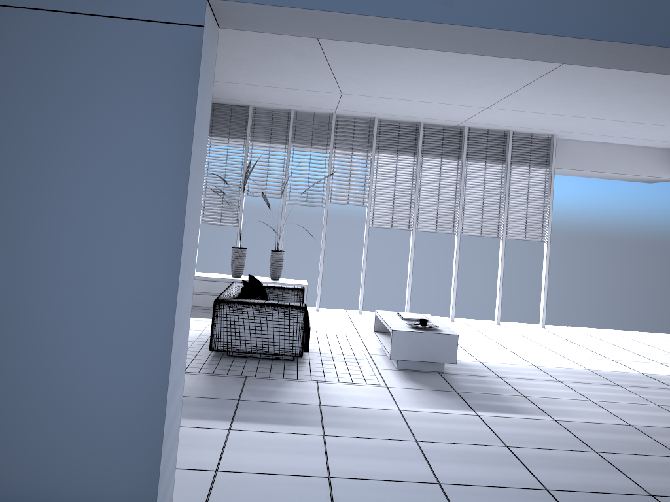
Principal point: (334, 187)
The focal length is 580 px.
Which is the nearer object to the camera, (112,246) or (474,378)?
(112,246)

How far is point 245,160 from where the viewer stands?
28.9ft

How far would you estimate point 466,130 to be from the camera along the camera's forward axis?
9.07m

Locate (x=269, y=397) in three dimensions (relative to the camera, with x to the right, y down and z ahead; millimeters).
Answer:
(-502, 1605, 4401)

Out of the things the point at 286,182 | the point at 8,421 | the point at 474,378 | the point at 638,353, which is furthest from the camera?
the point at 286,182

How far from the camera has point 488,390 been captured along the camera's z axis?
5.11 m

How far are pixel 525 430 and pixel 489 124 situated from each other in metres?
5.50

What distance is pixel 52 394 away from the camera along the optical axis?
99.7 inches

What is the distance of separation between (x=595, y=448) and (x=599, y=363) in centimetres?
312

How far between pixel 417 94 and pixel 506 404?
3891 mm

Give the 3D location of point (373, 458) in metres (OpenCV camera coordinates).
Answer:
(0.23, 1.61, 3.41)

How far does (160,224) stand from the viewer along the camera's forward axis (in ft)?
8.55

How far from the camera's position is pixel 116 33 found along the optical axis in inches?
104

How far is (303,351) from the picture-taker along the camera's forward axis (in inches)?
215

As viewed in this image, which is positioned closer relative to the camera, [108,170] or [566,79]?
[108,170]

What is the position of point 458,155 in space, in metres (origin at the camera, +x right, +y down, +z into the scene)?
(1.96, -0.50, 9.15)

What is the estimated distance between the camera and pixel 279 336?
5446mm

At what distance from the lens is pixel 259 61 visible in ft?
20.7

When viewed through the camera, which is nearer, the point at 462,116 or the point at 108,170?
the point at 108,170

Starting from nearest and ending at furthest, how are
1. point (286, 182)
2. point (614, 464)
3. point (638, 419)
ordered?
point (614, 464)
point (638, 419)
point (286, 182)

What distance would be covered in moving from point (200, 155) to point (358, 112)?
21.1ft

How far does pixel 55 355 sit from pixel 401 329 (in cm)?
365

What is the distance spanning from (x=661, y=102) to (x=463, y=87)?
2255mm
